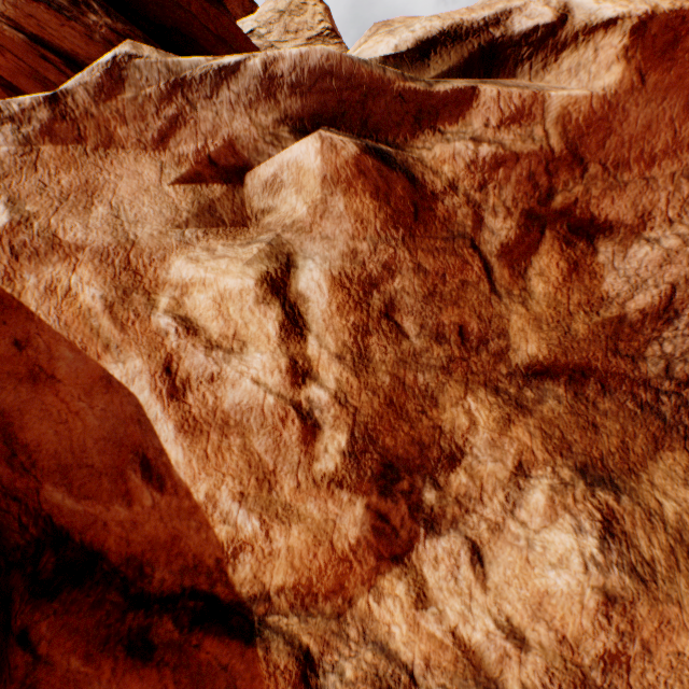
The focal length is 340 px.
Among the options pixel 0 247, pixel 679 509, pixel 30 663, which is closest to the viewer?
pixel 30 663

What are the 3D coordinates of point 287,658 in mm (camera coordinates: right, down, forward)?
(-562, 3121, 3426)

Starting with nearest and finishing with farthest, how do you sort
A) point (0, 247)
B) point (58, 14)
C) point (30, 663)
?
point (30, 663) < point (0, 247) < point (58, 14)

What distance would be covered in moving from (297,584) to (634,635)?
359 centimetres

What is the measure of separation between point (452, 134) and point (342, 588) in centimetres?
521

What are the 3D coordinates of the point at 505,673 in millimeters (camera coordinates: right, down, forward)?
(1696, 3466, 3631)

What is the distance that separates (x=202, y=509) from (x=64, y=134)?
4751 millimetres

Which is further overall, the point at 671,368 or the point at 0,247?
the point at 671,368

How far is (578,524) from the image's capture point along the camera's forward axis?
383 cm

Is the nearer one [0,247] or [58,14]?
[0,247]

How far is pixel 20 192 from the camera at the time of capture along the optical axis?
390 cm

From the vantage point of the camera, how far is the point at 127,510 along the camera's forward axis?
3580mm

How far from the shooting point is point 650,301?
13.6 ft

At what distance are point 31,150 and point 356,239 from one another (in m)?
4.02

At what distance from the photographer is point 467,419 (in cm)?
396

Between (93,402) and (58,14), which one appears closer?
(93,402)

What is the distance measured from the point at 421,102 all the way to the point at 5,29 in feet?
26.5

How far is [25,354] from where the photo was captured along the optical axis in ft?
12.1

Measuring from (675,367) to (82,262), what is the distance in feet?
23.5

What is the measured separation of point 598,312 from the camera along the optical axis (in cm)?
424

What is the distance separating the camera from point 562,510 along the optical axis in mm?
3885

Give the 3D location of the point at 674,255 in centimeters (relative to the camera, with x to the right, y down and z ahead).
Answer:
(388, -105, 405)

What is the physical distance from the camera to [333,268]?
3.86 metres
